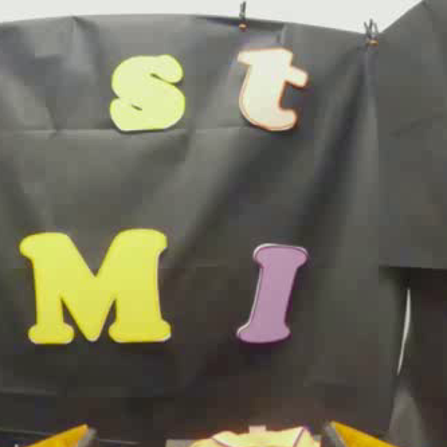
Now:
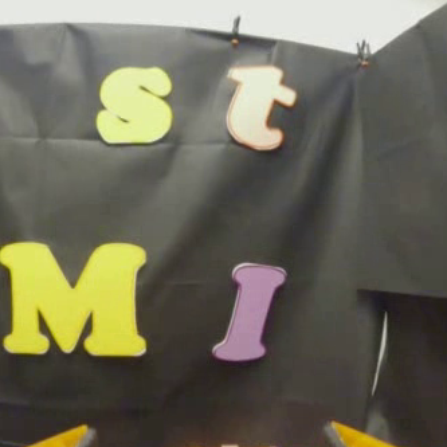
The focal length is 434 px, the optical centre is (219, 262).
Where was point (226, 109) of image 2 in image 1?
[238, 92]
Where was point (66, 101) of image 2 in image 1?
[78, 92]
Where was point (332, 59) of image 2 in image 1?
[340, 39]
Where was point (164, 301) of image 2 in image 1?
[187, 285]
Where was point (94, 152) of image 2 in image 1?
[109, 141]
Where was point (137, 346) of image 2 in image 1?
[162, 332]
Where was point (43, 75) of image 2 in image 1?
[54, 68]
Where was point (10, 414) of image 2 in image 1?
[37, 405]
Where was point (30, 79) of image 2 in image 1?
[40, 73]
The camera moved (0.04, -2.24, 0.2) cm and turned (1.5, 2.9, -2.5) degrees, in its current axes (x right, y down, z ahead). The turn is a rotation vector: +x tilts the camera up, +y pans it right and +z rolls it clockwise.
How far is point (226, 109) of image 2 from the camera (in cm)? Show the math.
Same point in image 1: (238, 92)
Lens distortion: too large to triangulate
Depth ≈ 111.8 cm
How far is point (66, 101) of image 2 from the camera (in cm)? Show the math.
Same point in image 1: (78, 92)
Lens distortion: too large to triangulate
Depth ≈ 103.1 cm
